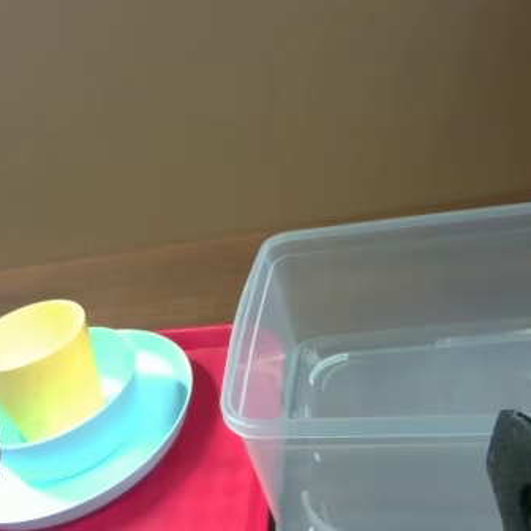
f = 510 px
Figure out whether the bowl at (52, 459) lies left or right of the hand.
Left.
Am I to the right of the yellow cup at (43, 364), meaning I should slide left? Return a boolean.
True
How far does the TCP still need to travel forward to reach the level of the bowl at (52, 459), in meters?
0.149 meters.
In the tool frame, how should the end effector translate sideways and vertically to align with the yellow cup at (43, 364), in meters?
Left by 0.119 meters, down by 0.118 meters.
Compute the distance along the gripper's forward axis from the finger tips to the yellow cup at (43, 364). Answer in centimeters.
17.2 centimeters.
